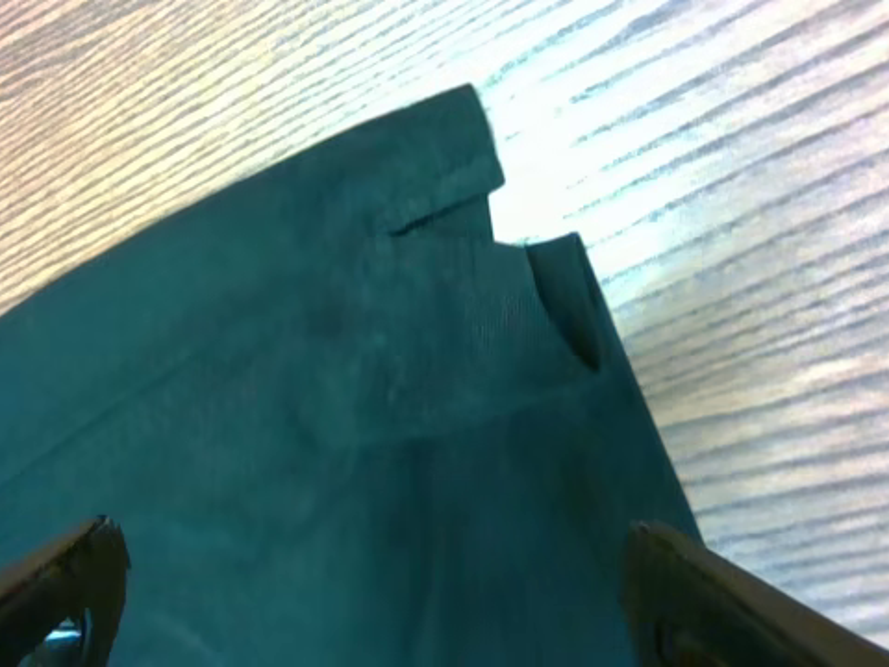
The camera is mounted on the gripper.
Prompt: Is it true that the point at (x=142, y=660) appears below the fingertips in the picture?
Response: yes

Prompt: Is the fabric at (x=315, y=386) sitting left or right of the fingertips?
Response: left

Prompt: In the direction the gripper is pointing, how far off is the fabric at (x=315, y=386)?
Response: 4.4 in

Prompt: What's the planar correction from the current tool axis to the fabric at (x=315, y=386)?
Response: left: 0.8 in; down: 1.3 in

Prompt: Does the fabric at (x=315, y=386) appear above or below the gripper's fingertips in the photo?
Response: above

